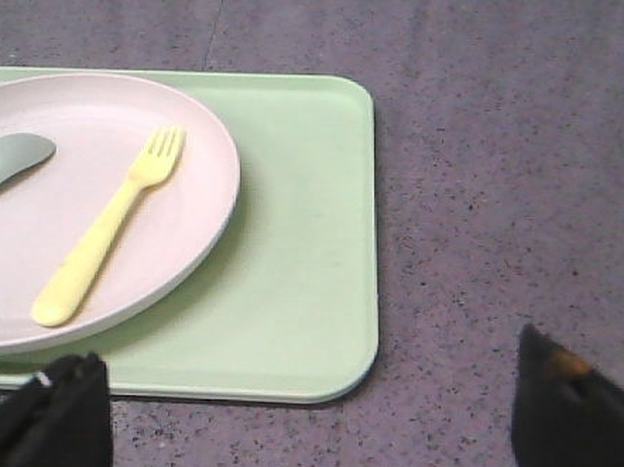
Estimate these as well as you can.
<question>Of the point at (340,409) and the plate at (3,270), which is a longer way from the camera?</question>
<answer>The plate at (3,270).</answer>
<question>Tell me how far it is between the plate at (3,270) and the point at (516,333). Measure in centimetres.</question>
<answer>27.4 cm.</answer>
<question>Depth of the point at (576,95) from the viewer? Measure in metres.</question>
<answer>0.503 m.</answer>
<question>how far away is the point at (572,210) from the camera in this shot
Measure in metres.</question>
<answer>0.418 m.</answer>
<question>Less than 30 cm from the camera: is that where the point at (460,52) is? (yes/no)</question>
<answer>No.</answer>
